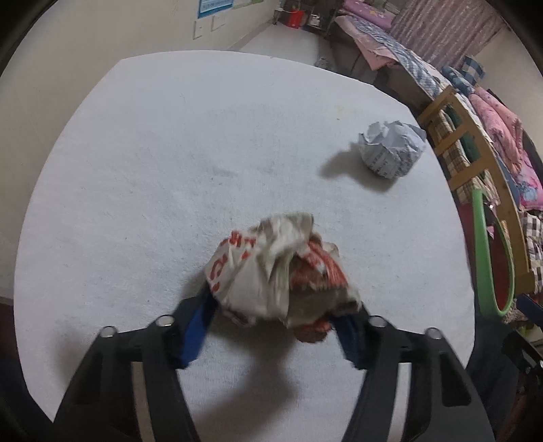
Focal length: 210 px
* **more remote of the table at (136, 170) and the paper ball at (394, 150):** The paper ball.
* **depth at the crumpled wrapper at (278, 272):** 7.8cm.
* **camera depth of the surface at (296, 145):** 17.7cm.
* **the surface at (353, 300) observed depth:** 7.8cm.
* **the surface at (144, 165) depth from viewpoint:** 13.7cm.
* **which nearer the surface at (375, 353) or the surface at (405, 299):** The surface at (375, 353).
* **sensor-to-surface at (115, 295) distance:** 10.1cm.
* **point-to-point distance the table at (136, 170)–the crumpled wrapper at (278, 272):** 13.7cm.
